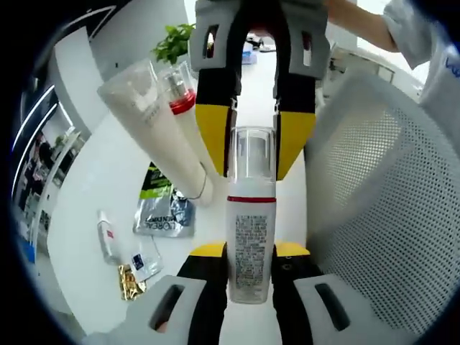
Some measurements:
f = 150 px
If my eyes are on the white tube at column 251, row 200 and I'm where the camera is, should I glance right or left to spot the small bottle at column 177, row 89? left
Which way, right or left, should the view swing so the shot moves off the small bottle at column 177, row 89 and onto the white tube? right
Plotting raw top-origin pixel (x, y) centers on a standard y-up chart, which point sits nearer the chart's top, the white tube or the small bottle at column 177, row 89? the white tube
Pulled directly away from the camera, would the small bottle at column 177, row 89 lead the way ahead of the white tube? yes
